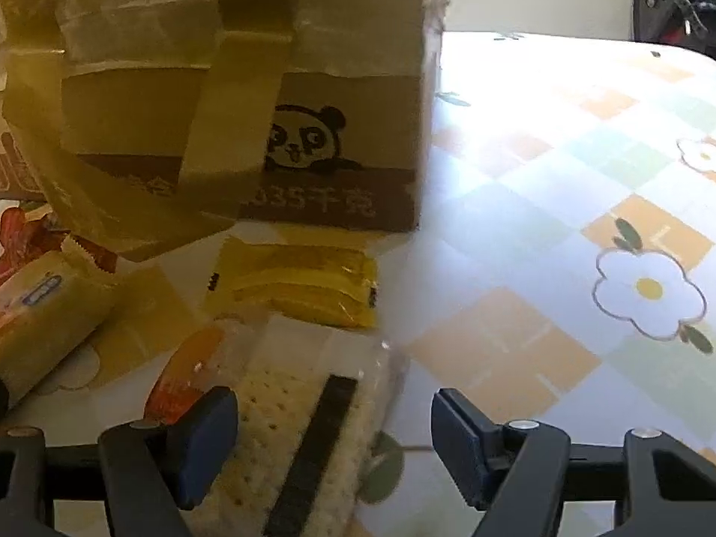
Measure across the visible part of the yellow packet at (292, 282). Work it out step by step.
Actual size ≈ 6.9 cm
Edges: (212, 274), (376, 291)
Size in the image = √((376 - 212)² + (291 - 274)²) = 165 px
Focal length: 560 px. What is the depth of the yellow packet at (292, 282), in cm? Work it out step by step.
Depth = focal length · actual size / size in the image = 560 · 6.9 / 165 = 23.4 cm
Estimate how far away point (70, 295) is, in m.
0.206
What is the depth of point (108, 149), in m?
0.261
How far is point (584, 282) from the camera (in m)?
0.230
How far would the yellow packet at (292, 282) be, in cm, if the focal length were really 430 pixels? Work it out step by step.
Depth = focal length · actual size / size in the image = 430 · 6.9 / 165 = 18.0 cm
